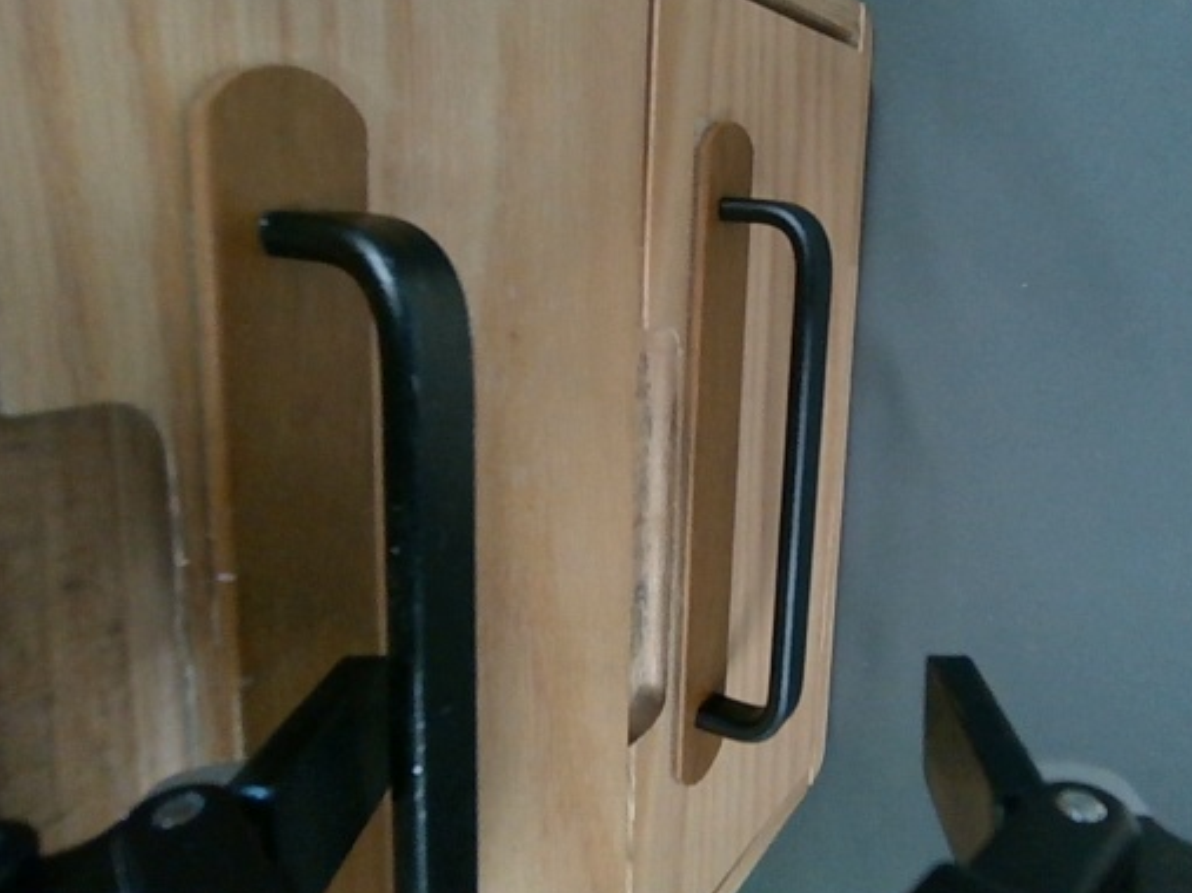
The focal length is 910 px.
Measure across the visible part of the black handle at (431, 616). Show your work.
True size ≈ 10.0 cm
Edges: (352, 215), (477, 847)
Size in the image = √((477 - 352)² + (847 - 215)²) = 644 px
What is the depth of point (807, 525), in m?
0.261
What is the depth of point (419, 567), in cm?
12.6
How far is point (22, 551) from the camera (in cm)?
11.3
